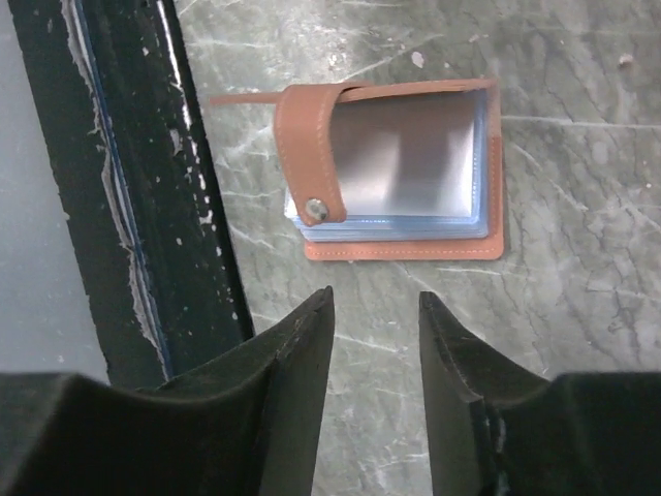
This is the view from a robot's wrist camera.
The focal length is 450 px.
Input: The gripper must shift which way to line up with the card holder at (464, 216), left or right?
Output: For the card holder at (464, 216), it's right.
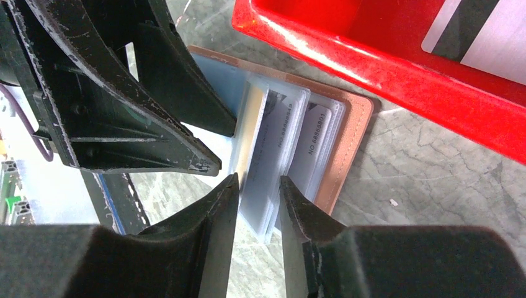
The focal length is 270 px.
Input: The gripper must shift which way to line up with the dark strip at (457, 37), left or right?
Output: For the dark strip at (457, 37), it's right.
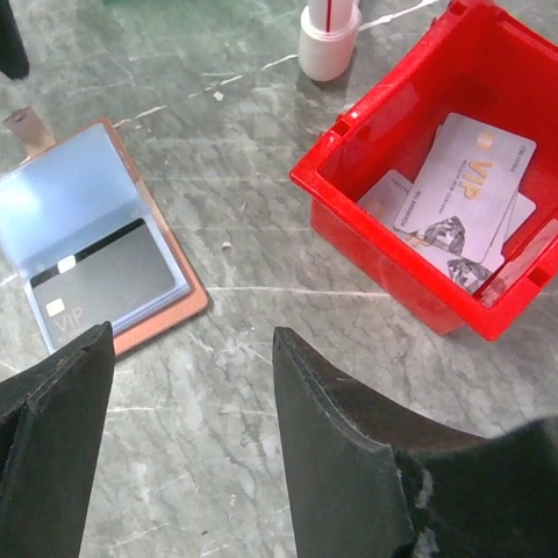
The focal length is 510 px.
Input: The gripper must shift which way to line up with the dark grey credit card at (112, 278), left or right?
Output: For the dark grey credit card at (112, 278), it's left.
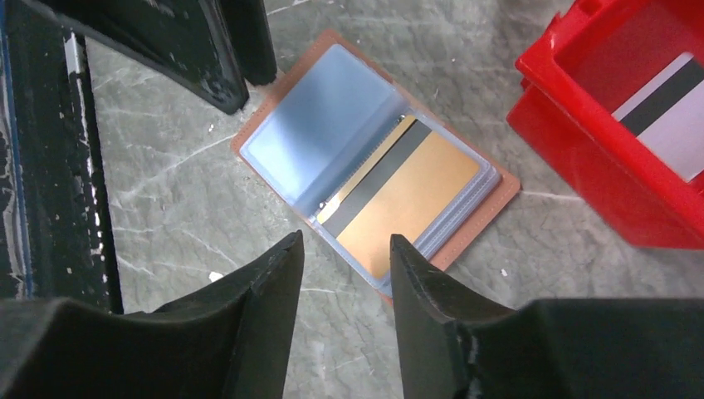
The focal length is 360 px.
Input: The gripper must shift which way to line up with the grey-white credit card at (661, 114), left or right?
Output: For the grey-white credit card at (661, 114), it's right.
